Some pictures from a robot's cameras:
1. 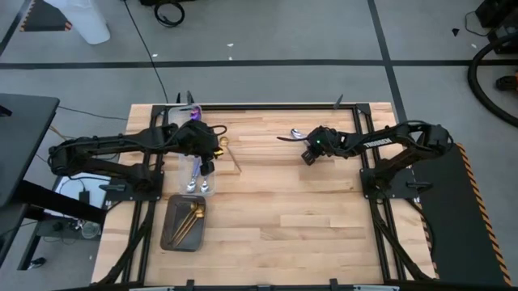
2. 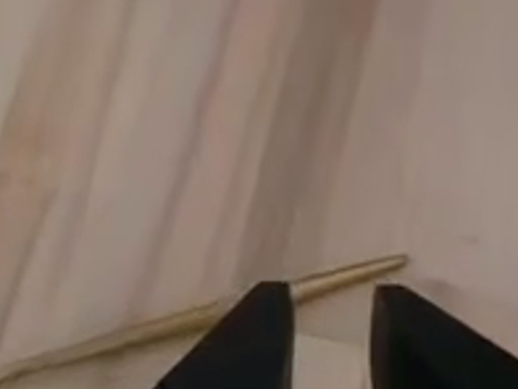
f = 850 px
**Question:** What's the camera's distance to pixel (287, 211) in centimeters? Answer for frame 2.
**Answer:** 28.3 centimetres.

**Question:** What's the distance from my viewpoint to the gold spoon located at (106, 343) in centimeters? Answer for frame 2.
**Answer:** 26.8 centimetres.

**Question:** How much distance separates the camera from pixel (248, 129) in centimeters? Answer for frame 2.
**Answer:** 29.4 centimetres.

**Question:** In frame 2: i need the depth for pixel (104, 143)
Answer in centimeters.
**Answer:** 29.5 centimetres.

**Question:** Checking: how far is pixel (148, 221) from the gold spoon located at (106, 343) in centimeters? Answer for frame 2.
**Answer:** 4.2 centimetres.

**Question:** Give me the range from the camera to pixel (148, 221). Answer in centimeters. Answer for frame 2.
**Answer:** 28.4 centimetres.

